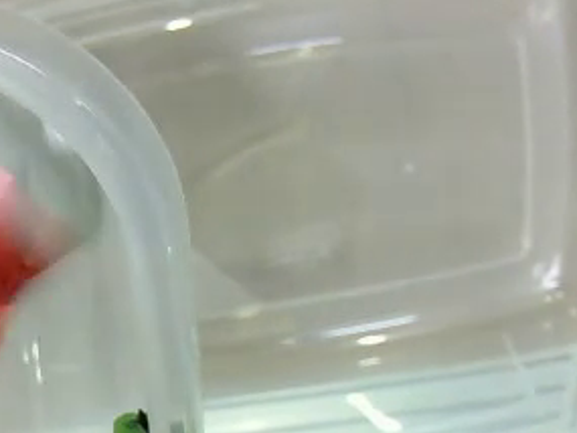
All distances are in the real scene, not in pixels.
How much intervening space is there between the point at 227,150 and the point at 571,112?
16.5cm

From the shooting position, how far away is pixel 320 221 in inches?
13.10

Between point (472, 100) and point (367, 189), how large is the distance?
0.207 feet

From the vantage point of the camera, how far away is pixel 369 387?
37.0 centimetres

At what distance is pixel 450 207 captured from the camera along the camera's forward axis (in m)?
0.341

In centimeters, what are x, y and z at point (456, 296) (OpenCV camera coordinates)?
(8.4, 3.8, 35.9)

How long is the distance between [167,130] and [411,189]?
0.113 meters

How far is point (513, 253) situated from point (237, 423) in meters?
0.164

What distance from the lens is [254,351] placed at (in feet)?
1.152

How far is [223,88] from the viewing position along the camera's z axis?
30.4 centimetres

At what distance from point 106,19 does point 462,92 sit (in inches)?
6.17

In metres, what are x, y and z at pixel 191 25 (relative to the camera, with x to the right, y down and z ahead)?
(-0.038, -0.078, 0.292)

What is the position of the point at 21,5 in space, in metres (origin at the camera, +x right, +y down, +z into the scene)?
(-0.105, -0.088, 0.277)

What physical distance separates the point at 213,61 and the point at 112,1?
4.8cm

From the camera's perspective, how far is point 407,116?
1.057ft

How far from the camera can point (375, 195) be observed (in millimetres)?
333

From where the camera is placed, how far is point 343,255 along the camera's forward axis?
34.1 cm

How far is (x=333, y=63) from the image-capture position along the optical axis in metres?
0.308
